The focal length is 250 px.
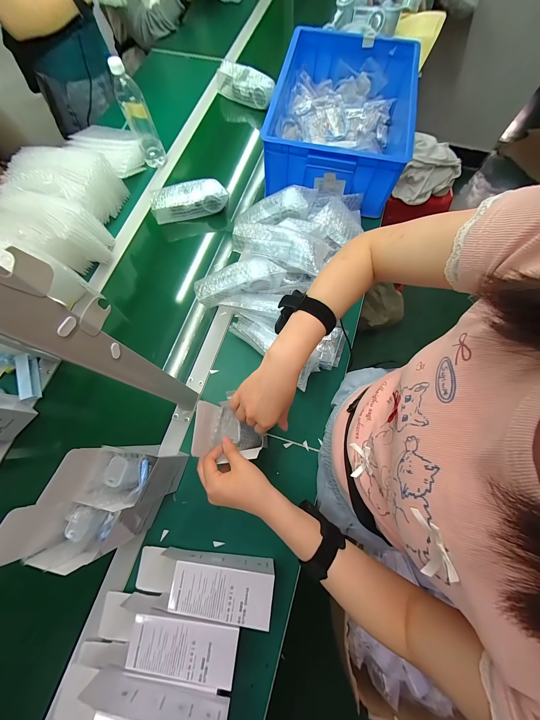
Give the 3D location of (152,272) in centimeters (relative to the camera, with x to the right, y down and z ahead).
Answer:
(-39.8, -29.7, 86.2)

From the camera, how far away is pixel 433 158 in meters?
0.88

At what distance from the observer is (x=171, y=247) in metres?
0.81

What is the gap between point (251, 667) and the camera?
0.43 m

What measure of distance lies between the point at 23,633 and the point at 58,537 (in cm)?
61.5

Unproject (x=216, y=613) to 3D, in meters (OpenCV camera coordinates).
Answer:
(-0.083, 0.396, 0.398)

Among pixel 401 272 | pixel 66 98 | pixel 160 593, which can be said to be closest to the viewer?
pixel 401 272

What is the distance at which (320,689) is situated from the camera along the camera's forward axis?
1341 mm

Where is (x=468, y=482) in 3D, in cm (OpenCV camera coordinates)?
(14.0, 8.6, 18.0)

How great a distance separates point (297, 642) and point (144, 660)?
1675 mm

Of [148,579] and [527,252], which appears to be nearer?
[527,252]

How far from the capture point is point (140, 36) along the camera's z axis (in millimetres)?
975

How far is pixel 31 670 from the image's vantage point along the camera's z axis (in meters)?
0.59

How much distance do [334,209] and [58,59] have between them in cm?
96.1

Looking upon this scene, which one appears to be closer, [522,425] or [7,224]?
[522,425]

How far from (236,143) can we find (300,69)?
1.242ft

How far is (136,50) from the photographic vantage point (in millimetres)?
1051

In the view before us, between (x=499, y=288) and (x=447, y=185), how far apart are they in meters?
1.09

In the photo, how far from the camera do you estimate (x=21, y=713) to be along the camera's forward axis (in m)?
0.53

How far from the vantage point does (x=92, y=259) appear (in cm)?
63.9

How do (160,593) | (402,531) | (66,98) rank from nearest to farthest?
(402,531) < (160,593) < (66,98)

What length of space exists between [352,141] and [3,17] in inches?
36.70

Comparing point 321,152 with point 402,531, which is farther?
point 321,152
